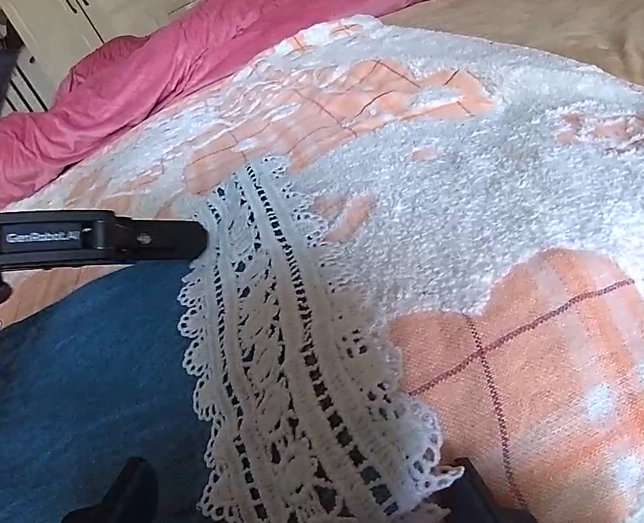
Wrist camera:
**Please compare the surface at [143, 232] and the surface at [312, 117] and say which is nearer to the camera. Answer in a sentence.**
Checking the surface at [143, 232] against the surface at [312, 117], the one with less depth is the surface at [143, 232].

**The surface at [112, 51] is how far from the camera? I need it in centimeters. Tell me briefly.**
The camera depth at the surface at [112, 51] is 145.1 cm.

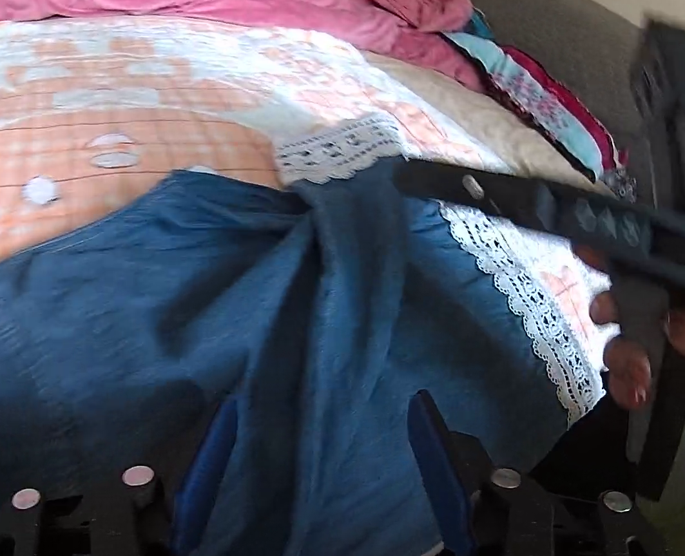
**Please compare the surface at [445, 514] and the surface at [95, 421] and say which is nearer to the camera. Answer in a sentence.**
Checking the surface at [445, 514] against the surface at [95, 421], the one with less depth is the surface at [445, 514].

**The surface at [331, 120] is how far from the camera? I need it in centimeters. Tell me briefly.**
The camera depth at the surface at [331, 120] is 41.1 cm.

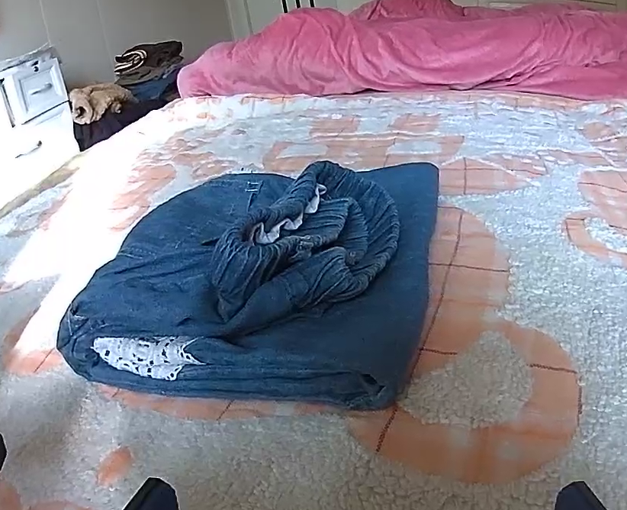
**Please compare the surface at [602, 82] and the surface at [565, 321] and say which is nearer to the camera. Answer in a sentence.**
Checking the surface at [602, 82] against the surface at [565, 321], the one with less depth is the surface at [565, 321].

**The surface at [35, 463] is how far from the camera? I need it in centimeters. Tell me briefly.**
The camera depth at the surface at [35, 463] is 19.4 cm.

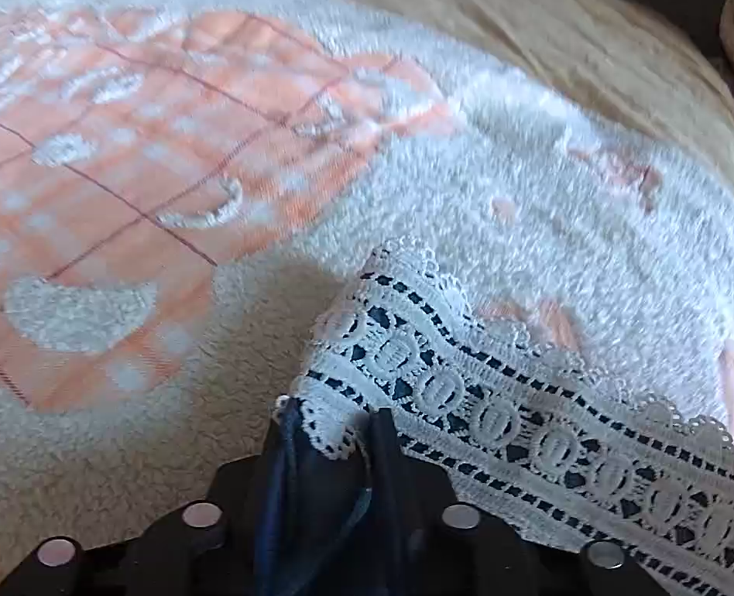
**Please compare the surface at [279, 431] and the surface at [328, 289] and say which is nearer to the camera. Answer in a sentence.**
Checking the surface at [279, 431] against the surface at [328, 289], the one with less depth is the surface at [279, 431].

**The surface at [596, 313] is how far from the camera? I need it in centimeters. Tell me briefly.**
The camera depth at the surface at [596, 313] is 16.3 cm.

